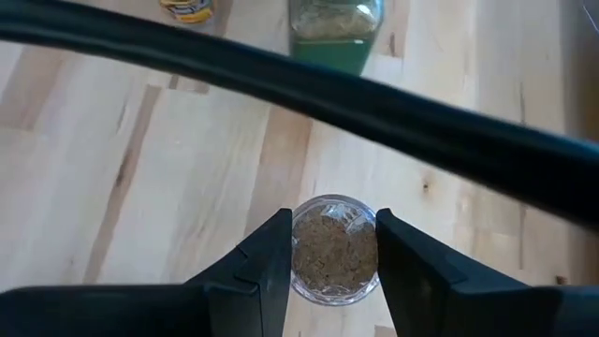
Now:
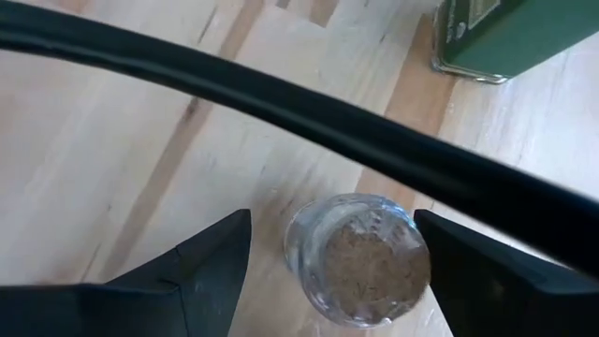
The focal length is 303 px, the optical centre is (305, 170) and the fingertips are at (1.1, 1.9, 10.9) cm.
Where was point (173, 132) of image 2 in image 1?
[110, 196]
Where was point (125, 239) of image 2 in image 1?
[89, 280]
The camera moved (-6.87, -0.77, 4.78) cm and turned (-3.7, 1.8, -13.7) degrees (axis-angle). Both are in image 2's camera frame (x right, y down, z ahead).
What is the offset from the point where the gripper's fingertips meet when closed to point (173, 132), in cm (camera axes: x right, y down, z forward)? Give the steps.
In image 1: (110, 196)
Lens distortion: small
With the camera's turn undone = (110, 196) rotated by (3.7, -1.8, 13.7) degrees = (98, 128)
Parallax in x = 98 - 173 = -75 px
Pixels from centre = 98 - 305 = -207 px
Depth = (focal length * move right - pixels from centre * move ahead) / parallax = (303 * (-6.87) - (-207) * 4.78) / (-75) = (-2081.61 - (-989.46)) / (-75) = -1092.15 / (-75) = 14.6 cm
Right of the camera = (x - centre x) * depth / focal length = (173 - 305) * 14.6 / 303 = -6.4 cm
Down from the camera = (y - centre y) * depth / focal length = (132 - 170) * 14.6 / 303 = -1.8 cm
From the fingertips = (right, down, depth) - fingertips = (-6.4, -1.8, 14.6) - (1.1, 1.9, 10.9) = (-7.5, -3.7, 3.7) cm
Between the fingers? no
